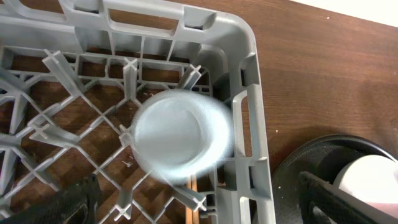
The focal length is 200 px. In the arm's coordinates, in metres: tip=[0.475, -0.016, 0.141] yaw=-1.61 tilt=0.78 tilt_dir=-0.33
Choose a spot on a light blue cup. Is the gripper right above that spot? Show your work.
Light blue cup: pixel (181, 136)
Where the gripper would land: (163, 176)
Offset right in the picture ≈ 0.001 m
Offset up in the picture ≈ 0.030 m
Picture right, in the arm's axes = (cos(yaw), sin(yaw)) = (cos(-1.61), sin(-1.61)) = (-0.039, -0.999)
Picture up, in the arm's axes = (-sin(yaw), cos(yaw)) = (0.999, -0.039)
Move = offset right * picture right + offset up * picture up = 0.001 * (-0.039, -0.999) + 0.030 * (0.999, -0.039) = (0.030, -0.002) m
New position = tip + move = (0.475, -0.016) + (0.030, -0.002) = (0.505, -0.018) m
Distance to move = sqrt(0.030^2 + (-0.002)^2) = 0.030 m
Lined up (within 0.02 m)? 0.030 >= 0.02, so no
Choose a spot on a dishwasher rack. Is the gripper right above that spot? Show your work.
Dishwasher rack: pixel (249, 57)
Where the gripper would land: (163, 176)
Offset right in the picture ≈ 0.064 m
Offset up in the picture ≈ 0.110 m
Picture right, in the arm's axes = (cos(yaw), sin(yaw)) = (cos(-1.61), sin(-1.61)) = (-0.039, -0.999)
Picture up, in the arm's axes = (-sin(yaw), cos(yaw)) = (0.999, -0.039)
Move = offset right * picture right + offset up * picture up = 0.064 * (-0.039, -0.999) + 0.110 * (0.999, -0.039) = (0.107, -0.068) m
New position = tip + move = (0.475, -0.016) + (0.107, -0.068) = (0.582, -0.084) m
Distance to move = sqrt(0.107^2 + (-0.068)^2) = 0.127 m
Lined up (within 0.02 m)? 0.127 >= 0.02, so no
